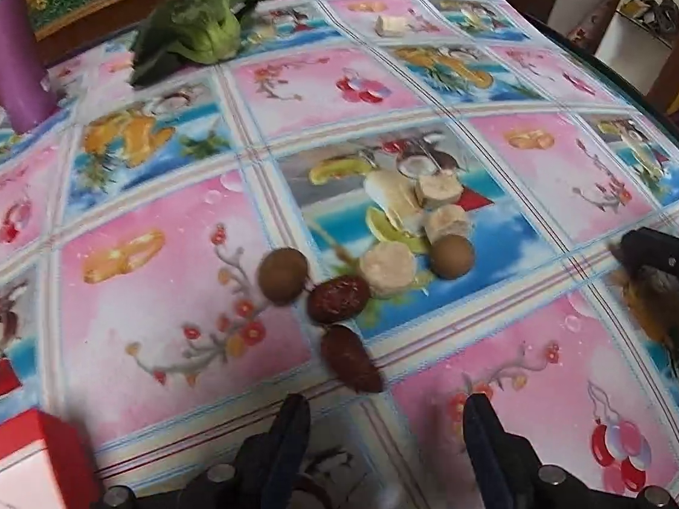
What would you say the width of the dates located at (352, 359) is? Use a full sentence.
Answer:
The real-world width of the dates located at (352, 359) is close to 1.7 cm.
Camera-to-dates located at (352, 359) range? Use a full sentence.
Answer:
The distance from the camera to the dates located at (352, 359) is 14.4 cm.
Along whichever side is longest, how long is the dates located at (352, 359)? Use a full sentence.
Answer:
The length of the dates located at (352, 359) is about 3.1 cm.
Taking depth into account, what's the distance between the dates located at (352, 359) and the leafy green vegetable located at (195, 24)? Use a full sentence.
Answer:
Measured point to point, the dates located at (352, 359) and the leafy green vegetable located at (195, 24) are 30.3 cm apart.
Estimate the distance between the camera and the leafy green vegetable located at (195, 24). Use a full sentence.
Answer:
The distance between the camera and the leafy green vegetable located at (195, 24) comes out to 21.0 cm.
